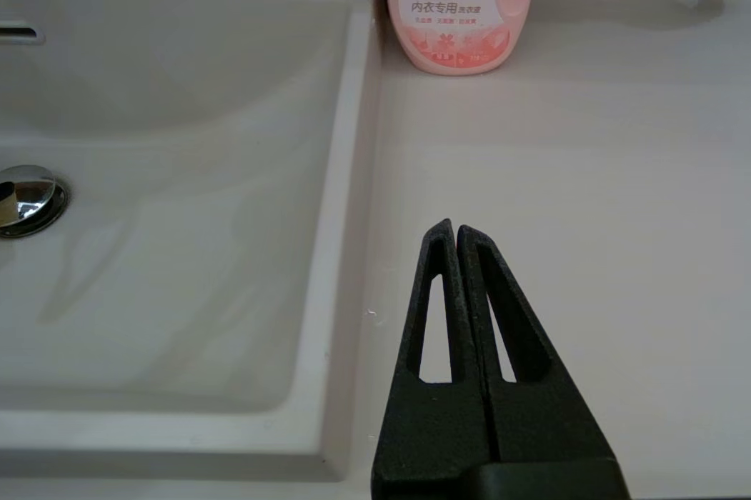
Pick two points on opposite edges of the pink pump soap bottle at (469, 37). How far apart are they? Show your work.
True span ≈ 9.4 cm
Edges: (399, 37), (518, 37)
Span in pixels = 518 − 399 = 119 px
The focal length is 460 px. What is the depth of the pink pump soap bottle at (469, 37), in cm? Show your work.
Distance = focal length × true span / span in pixels = 460 × 9.4 / 119 = 36.3 cm
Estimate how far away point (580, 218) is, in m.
0.313
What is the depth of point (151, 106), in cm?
40.7
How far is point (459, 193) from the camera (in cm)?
32.4
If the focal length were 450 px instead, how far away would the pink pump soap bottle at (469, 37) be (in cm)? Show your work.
Distance = focal length × true span / span in pixels = 450 × 9.4 / 119 = 35.5 cm
